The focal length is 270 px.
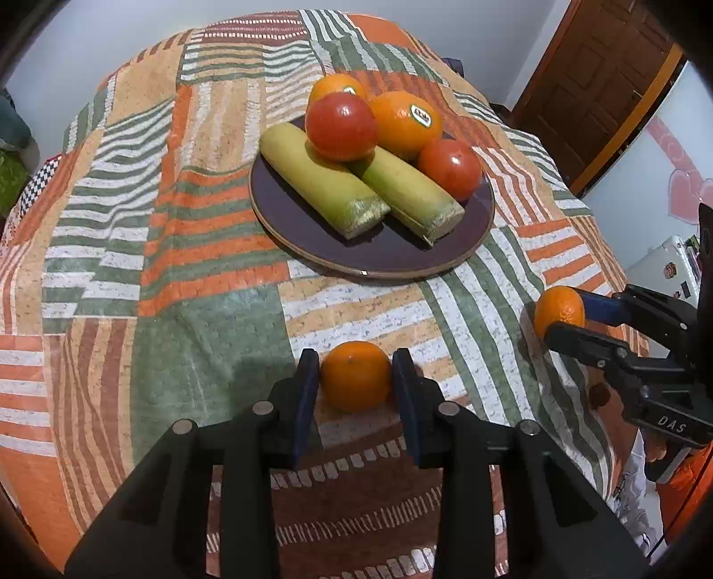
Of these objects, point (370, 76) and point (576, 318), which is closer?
point (576, 318)

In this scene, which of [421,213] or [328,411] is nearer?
[328,411]

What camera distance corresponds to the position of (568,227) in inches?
9.15

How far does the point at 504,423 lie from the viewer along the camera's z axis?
13.1cm

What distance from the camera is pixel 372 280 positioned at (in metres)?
0.168

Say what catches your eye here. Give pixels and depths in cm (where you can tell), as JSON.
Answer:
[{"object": "wooden door", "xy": [593, 85]}, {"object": "mandarin", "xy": [355, 375], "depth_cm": 11.3}, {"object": "dark purple plate", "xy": [383, 258], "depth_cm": 17.1}]

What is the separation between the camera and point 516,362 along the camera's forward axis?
0.150m

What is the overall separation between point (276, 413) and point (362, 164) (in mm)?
160

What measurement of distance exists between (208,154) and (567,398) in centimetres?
34.3

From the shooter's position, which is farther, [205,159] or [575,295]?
[205,159]

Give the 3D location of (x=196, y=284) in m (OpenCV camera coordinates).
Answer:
(-0.099, -0.002, 0.148)

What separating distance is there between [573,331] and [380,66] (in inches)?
15.85

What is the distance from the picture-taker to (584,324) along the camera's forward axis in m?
0.124

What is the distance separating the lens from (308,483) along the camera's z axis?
0.349ft

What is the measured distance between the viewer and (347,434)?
0.400ft

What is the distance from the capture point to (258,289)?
0.155 meters

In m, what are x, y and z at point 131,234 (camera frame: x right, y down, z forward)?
(-0.177, -0.042, 0.157)

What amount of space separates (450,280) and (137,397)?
0.206 metres
